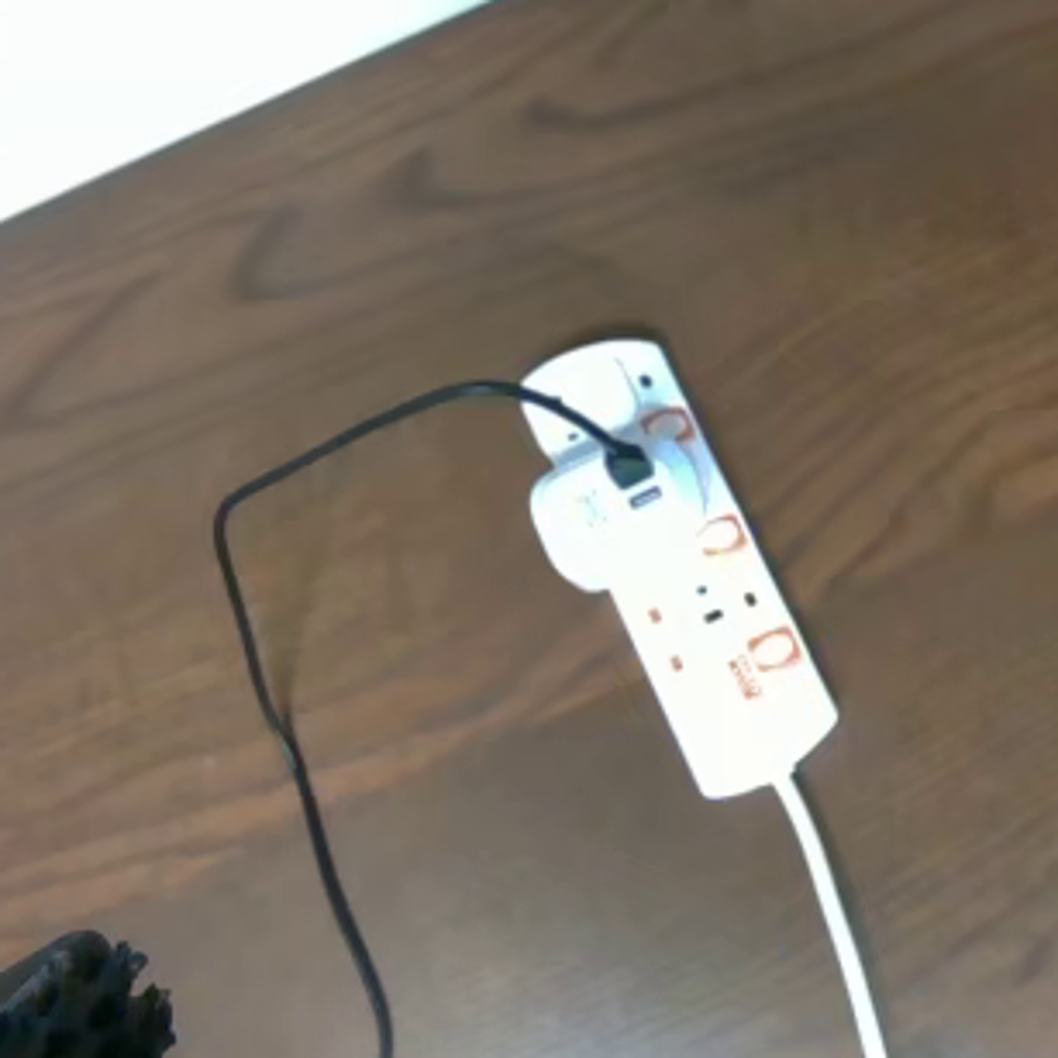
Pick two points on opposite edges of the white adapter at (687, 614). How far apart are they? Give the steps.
True size ≈ 20.8 cm
Endpoints: (556, 356), (772, 780)
Size in pixels = √((772 - 556)² + (780 - 356)²) = 476 px
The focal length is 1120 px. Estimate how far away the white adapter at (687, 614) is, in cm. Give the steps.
Depth = focal length · true size / size in pixels = 1120 · 20.8 / 476 = 48.9 cm
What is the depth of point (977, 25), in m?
0.54
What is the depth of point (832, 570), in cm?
50.0
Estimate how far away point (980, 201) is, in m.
0.53
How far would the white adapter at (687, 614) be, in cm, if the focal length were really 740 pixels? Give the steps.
Depth = focal length · true size / size in pixels = 740 · 20.8 / 476 = 32.3 cm
